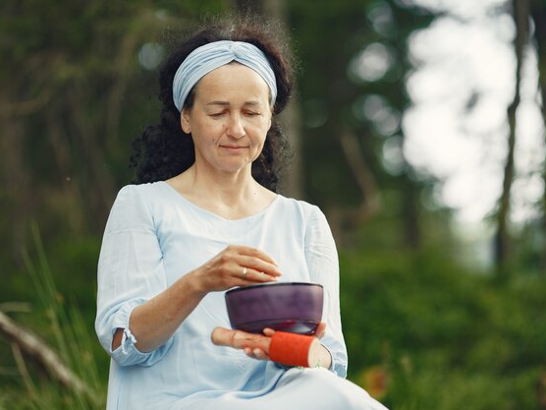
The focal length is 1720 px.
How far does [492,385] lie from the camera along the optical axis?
10.8 metres

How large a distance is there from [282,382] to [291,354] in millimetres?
233

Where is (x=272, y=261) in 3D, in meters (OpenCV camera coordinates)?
(0.00, 0.13, 3.86)

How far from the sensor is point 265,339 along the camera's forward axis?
3.91 m

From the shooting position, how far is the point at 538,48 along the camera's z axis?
11.5m

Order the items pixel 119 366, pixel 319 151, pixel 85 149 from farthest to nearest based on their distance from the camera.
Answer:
pixel 319 151 > pixel 85 149 > pixel 119 366

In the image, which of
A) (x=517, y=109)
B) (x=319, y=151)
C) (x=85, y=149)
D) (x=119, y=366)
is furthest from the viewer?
(x=319, y=151)

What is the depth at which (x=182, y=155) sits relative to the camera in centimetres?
503

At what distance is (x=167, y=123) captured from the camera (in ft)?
16.6

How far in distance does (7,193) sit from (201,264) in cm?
888

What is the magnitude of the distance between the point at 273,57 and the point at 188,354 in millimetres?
954

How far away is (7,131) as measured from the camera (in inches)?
512

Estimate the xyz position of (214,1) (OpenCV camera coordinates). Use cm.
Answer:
(-38, -133, 1125)

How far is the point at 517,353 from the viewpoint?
1187cm

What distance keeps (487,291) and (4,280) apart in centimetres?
393

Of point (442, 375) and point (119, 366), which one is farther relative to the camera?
point (442, 375)

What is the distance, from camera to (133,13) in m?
11.6

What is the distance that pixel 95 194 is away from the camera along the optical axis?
13.4 m

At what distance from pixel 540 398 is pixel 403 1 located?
15391 mm

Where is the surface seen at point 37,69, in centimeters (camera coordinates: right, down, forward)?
(-169, -97, 1234)

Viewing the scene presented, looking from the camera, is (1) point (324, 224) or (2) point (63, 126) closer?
(1) point (324, 224)

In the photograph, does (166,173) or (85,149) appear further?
(85,149)

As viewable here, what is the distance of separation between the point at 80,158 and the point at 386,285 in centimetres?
264
